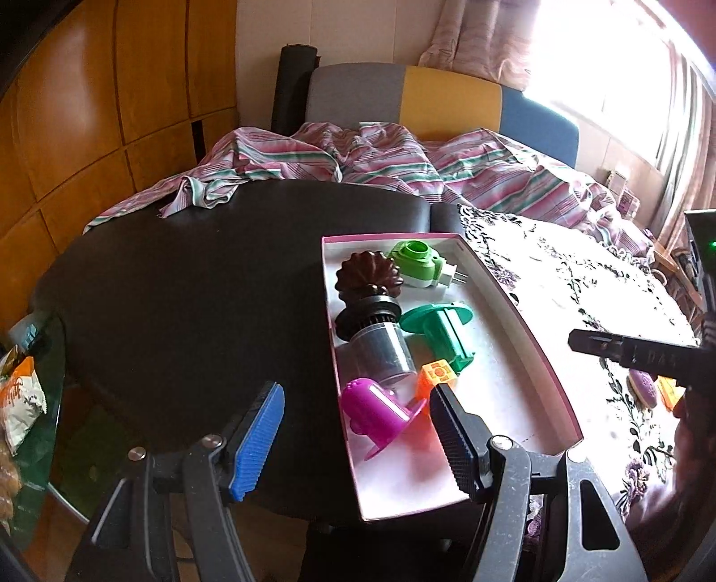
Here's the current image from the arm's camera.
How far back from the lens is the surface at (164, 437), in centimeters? 18.1 cm
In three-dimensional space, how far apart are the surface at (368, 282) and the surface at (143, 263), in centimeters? 37.9 cm
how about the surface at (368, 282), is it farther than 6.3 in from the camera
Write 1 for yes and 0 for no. 1
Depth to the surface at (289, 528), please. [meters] 0.147 m
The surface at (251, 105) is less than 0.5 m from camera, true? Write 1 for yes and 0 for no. 0
